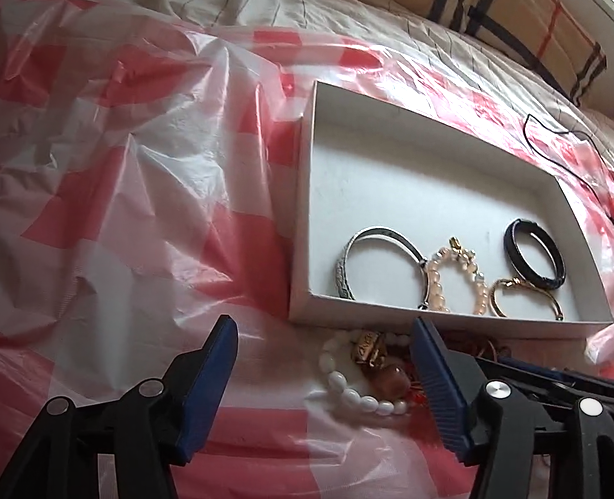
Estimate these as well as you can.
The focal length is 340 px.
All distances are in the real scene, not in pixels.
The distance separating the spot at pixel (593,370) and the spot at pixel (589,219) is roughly 226 millimetres.
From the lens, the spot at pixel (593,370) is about 212 millimetres away.
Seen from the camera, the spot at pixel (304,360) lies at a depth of 159 millimetres.
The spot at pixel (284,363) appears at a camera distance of 154 millimetres.
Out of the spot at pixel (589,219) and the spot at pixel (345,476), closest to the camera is the spot at pixel (345,476).
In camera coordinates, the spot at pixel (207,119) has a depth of 197 millimetres.
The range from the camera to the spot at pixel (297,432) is 135 millimetres.
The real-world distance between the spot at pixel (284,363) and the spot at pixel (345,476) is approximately 60 millimetres.
